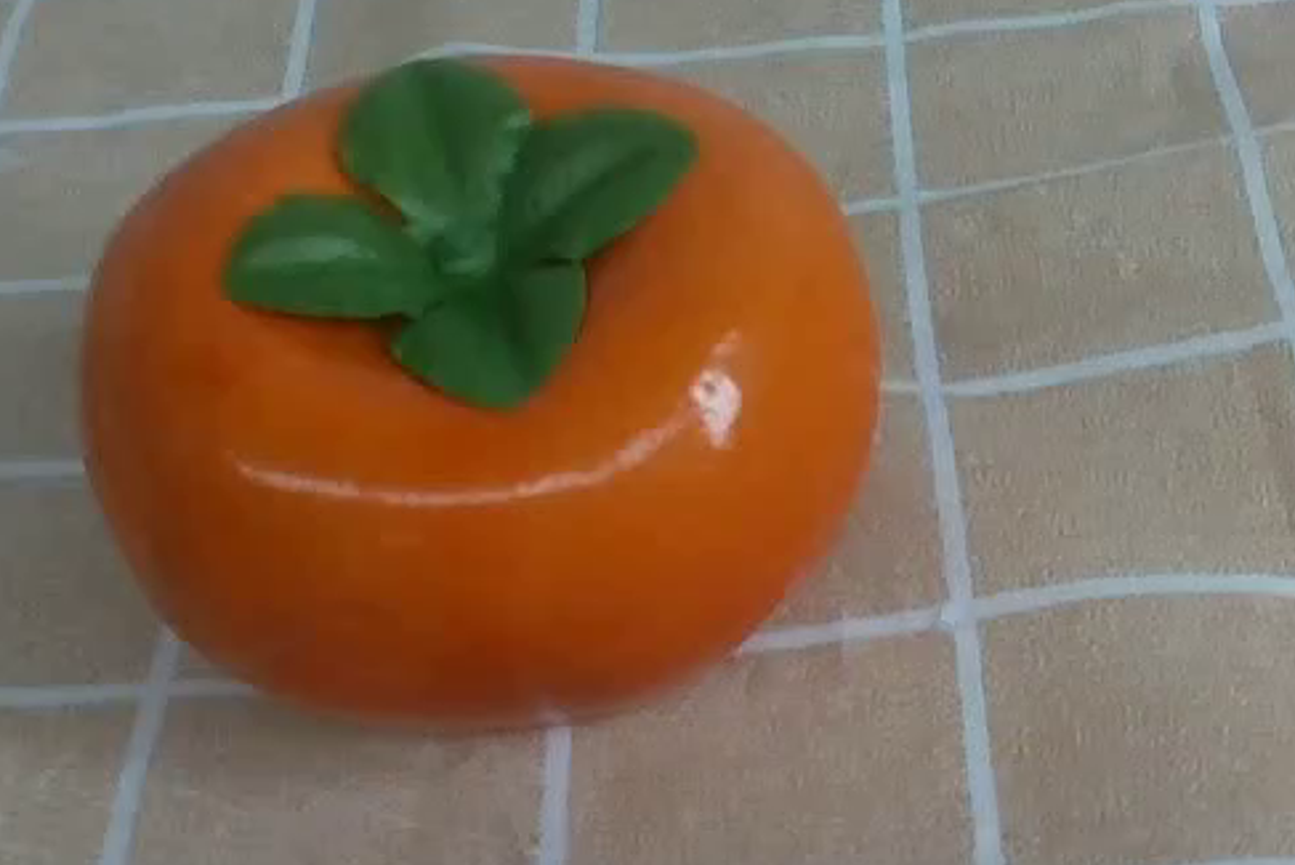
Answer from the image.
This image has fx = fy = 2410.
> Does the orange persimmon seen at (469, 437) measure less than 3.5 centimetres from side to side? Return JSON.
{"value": false}
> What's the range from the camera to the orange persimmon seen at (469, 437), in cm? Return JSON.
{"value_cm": 24.2}
